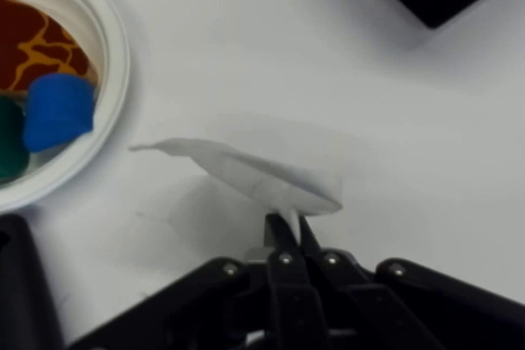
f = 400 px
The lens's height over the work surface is 7.7 inches.
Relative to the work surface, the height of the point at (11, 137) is 0.8 inches.
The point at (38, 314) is 0.6 inches above the work surface.
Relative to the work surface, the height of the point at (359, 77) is 0.0 inches.
